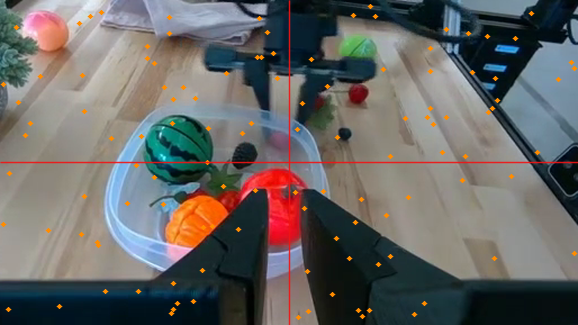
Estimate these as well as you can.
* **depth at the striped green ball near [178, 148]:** 12 inches
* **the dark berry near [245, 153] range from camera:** 14 inches
